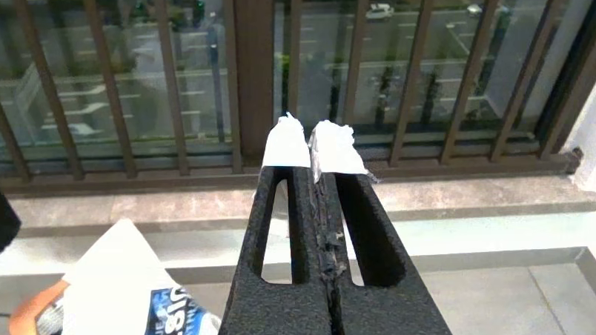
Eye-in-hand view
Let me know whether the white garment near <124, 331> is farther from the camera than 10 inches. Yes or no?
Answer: Yes.
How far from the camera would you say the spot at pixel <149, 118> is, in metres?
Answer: Approximately 1.054 metres.
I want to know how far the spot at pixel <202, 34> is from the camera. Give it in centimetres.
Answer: Approximately 92.6 centimetres.
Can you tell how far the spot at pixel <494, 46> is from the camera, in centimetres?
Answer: Approximately 103.1 centimetres.
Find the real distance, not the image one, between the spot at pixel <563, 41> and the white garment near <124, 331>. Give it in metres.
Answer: Approximately 1.066 metres.
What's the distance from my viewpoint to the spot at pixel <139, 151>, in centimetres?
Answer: Approximately 109.9 centimetres.
